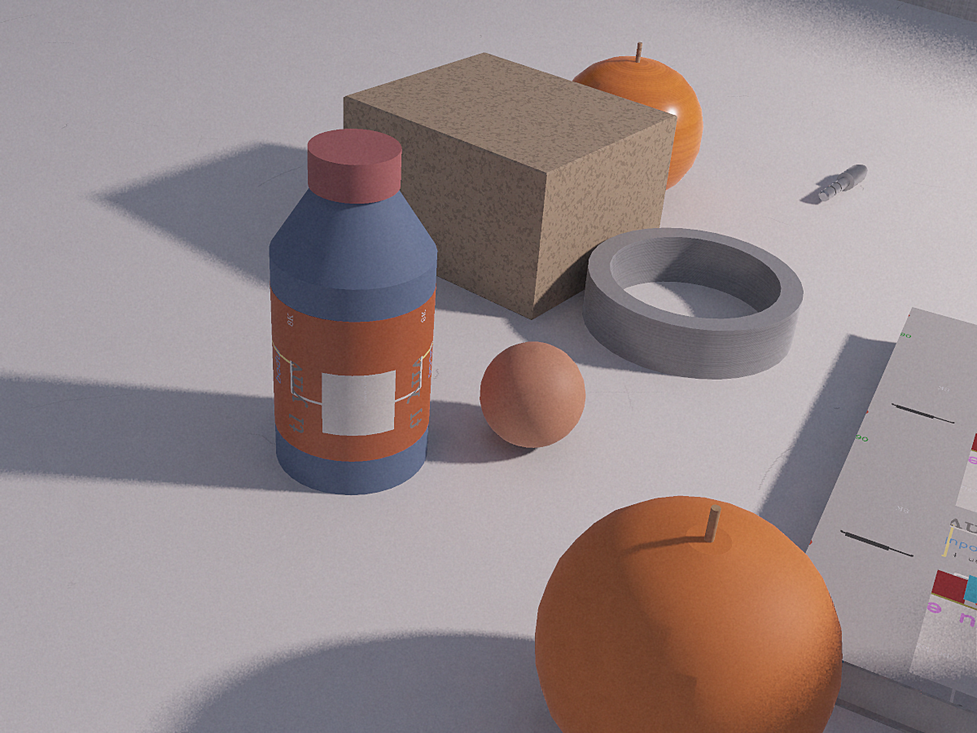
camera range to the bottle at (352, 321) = 0.379 m
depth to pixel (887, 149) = 0.739 m
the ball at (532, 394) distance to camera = 0.423 m
